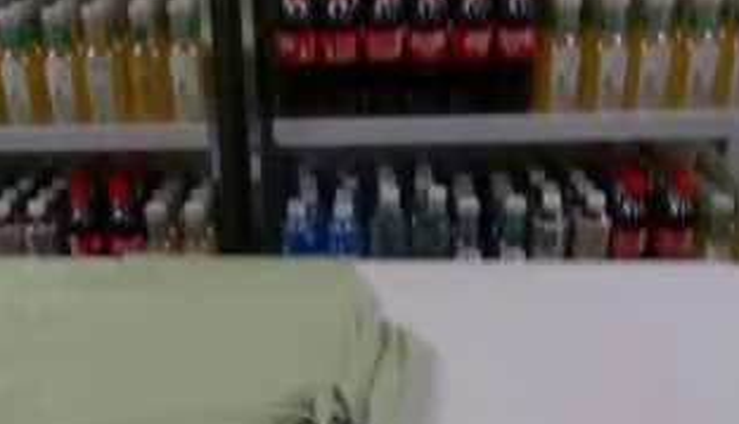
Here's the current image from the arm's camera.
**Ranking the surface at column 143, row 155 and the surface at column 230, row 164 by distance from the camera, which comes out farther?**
surface at column 143, row 155

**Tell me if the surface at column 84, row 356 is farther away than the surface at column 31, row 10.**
no

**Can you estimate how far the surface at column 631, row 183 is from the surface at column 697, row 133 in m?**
0.13

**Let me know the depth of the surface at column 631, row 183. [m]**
1.39

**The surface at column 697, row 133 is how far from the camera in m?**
1.33

